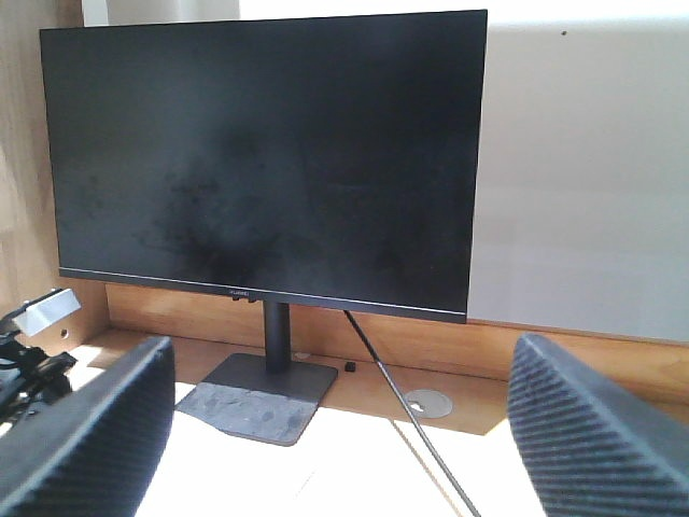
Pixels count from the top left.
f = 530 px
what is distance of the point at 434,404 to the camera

0.719 m.

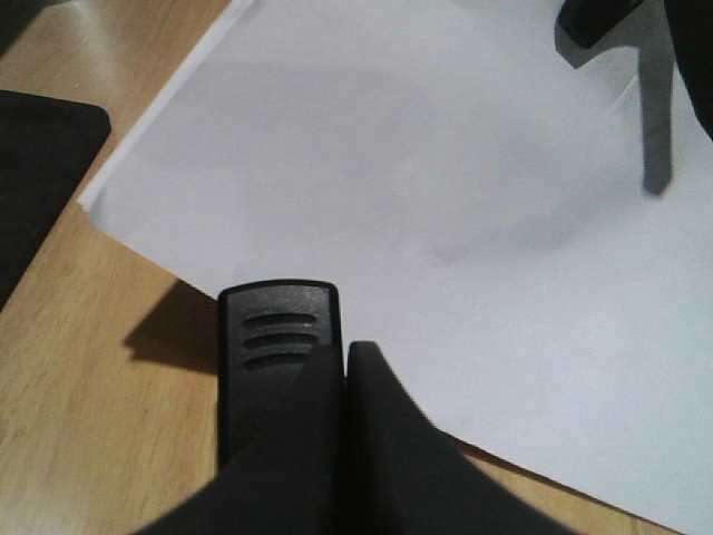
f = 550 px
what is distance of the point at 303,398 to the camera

0.091 m.

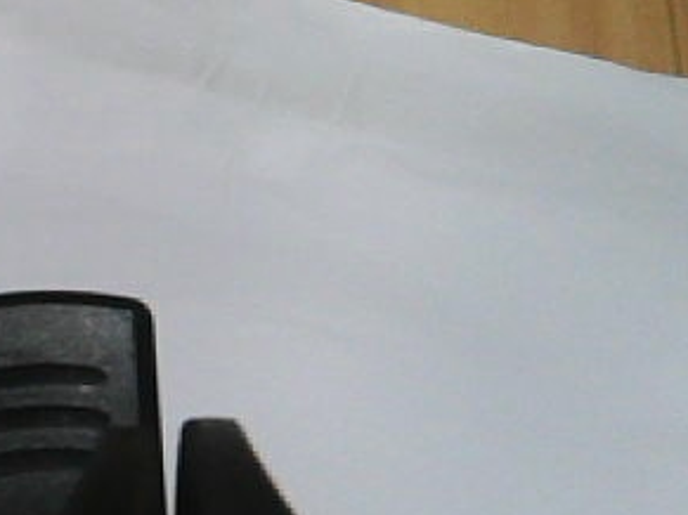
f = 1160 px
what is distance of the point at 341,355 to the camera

0.247 m.

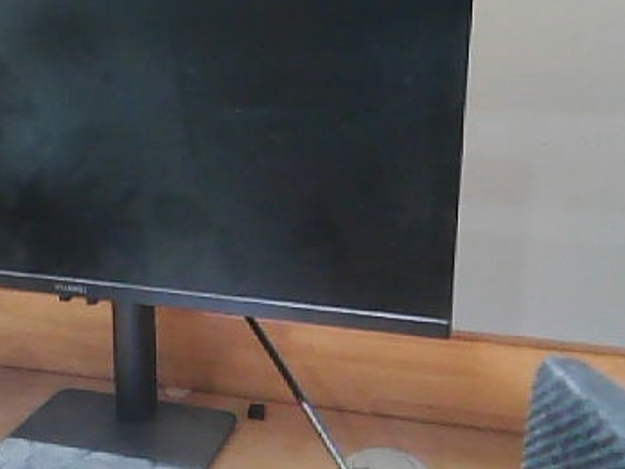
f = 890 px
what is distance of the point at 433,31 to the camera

0.548 m.

